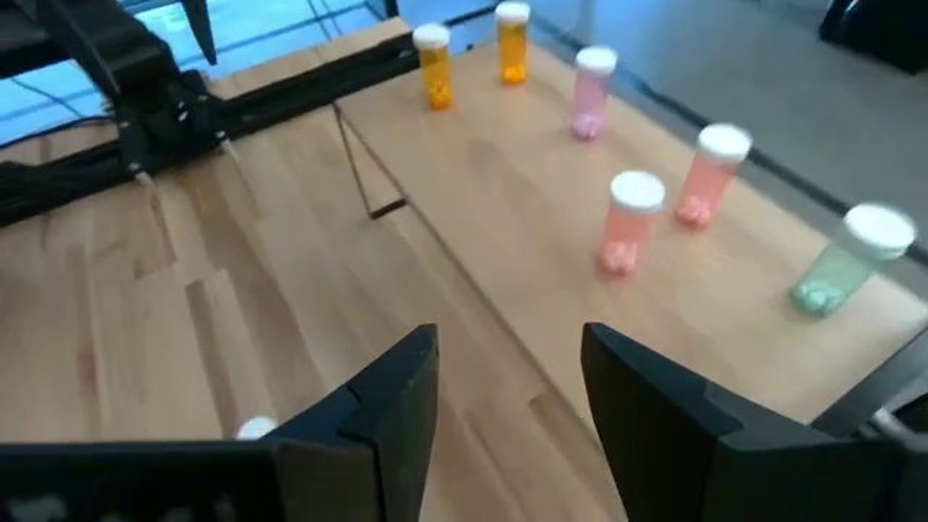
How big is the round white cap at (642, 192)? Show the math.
True size ≈ 2.7 cm
Edge pixels: (611, 192), (664, 192)
Size in the image = 664 - 611 = 53 px
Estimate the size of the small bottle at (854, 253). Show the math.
True size ≈ 6.5 cm
Edge pixels: (800, 308), (896, 212)
Size in the image = sqrt((896 - 800)^2 + (308 - 212)^2) = 136 px
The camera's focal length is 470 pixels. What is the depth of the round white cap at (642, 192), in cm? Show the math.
Distance = focal length * true size / size in the image = 470 * 2.7 / 53 = 23.9 cm
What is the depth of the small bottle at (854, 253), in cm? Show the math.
Distance = focal length * true size / size in the image = 470 * 6.5 / 136 = 22.5 cm
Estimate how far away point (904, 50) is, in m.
2.011
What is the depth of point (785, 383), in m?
0.232
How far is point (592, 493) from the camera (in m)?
0.345
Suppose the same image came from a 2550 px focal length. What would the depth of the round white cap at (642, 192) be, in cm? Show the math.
Distance = focal length * true size / size in the image = 2550 * 2.7 / 53 = 129.9 cm
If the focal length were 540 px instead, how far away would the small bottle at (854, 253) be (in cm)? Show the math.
Distance = focal length * true size / size in the image = 540 * 6.5 / 136 = 25.8 cm
